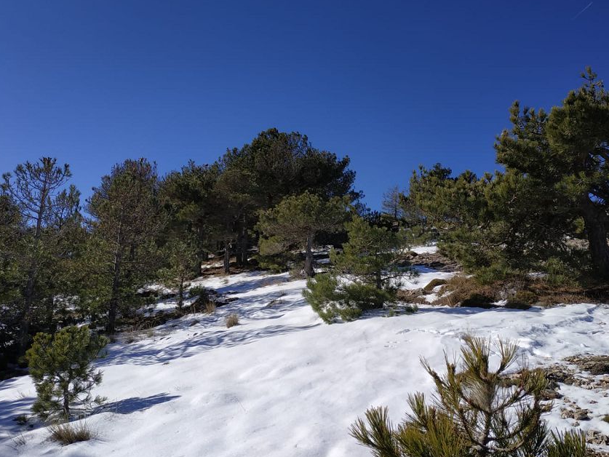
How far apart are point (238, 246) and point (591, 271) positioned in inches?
867

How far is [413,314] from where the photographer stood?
357 inches

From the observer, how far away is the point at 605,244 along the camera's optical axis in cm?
1059

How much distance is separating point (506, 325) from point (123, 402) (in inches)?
275

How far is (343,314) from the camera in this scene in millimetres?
9219

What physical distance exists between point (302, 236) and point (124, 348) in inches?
365

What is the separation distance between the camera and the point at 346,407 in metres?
4.59

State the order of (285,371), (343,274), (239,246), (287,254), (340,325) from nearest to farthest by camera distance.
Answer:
(285,371) → (340,325) → (343,274) → (287,254) → (239,246)

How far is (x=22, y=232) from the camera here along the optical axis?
13.0 meters

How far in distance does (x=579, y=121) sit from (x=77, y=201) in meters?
15.9

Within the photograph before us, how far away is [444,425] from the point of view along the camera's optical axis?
181 centimetres

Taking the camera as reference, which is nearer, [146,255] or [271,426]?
[271,426]

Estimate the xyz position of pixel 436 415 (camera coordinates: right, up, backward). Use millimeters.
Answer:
(753, -1060, -2037)

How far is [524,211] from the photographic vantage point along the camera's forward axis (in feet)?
33.4

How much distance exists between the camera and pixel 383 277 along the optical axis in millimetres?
10685

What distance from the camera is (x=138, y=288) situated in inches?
558

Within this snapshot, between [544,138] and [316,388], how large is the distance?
33.8ft

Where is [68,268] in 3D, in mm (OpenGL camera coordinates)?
(-8296, -1412, -13064)

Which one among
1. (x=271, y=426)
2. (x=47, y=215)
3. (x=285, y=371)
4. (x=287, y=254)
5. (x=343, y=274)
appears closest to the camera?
(x=271, y=426)

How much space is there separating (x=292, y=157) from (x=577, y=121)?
616 inches

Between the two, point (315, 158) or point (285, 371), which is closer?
point (285, 371)

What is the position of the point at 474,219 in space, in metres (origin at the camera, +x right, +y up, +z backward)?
(5.00, 0.27, -10.31)

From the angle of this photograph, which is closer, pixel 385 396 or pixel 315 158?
pixel 385 396
